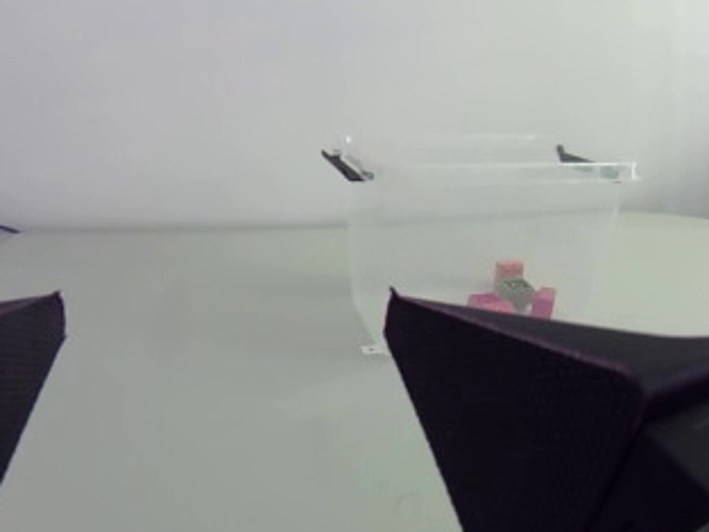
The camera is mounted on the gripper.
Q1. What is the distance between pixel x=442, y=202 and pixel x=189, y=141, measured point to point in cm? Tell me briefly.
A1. 47.2 cm

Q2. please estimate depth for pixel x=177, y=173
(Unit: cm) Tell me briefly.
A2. Roughly 73.7 cm from the viewpoint.

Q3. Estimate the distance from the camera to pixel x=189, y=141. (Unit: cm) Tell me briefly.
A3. About 72.3 cm from the camera.

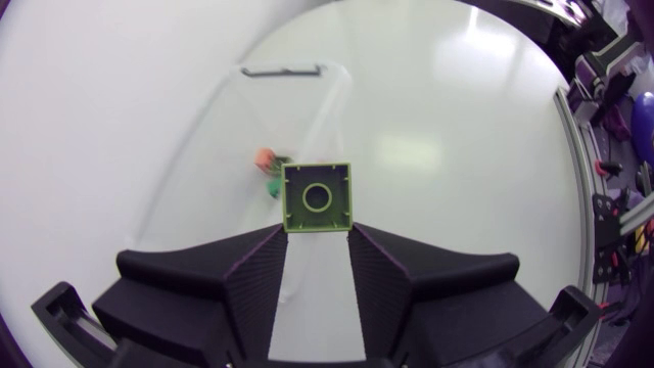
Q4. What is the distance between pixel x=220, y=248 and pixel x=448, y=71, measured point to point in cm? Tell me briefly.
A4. 52.9 cm

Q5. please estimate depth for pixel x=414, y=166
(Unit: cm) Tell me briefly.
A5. Roughly 33.6 cm from the viewpoint.

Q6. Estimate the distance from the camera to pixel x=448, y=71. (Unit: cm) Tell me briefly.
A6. About 41.8 cm from the camera.

